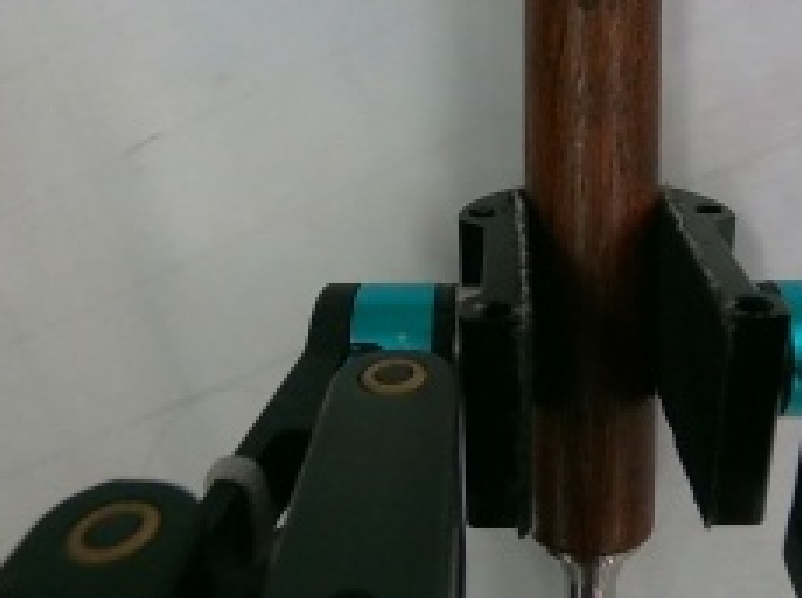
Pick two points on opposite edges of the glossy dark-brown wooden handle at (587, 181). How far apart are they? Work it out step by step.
True size ≈ 1.5 cm
Endpoints: (527, 181), (656, 181)
Size in the image = 656 − 527 = 129 px
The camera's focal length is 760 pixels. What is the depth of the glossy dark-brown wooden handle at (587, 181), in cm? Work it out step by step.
Depth = focal length × true size / size in the image = 760 × 1.5 / 129 = 8.8 cm
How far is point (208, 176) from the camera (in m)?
0.119
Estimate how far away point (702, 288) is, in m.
0.074
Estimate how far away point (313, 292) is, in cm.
11.7
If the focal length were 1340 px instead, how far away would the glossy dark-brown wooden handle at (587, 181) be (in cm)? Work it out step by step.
Depth = focal length × true size / size in the image = 1340 × 1.5 / 129 = 15.6 cm
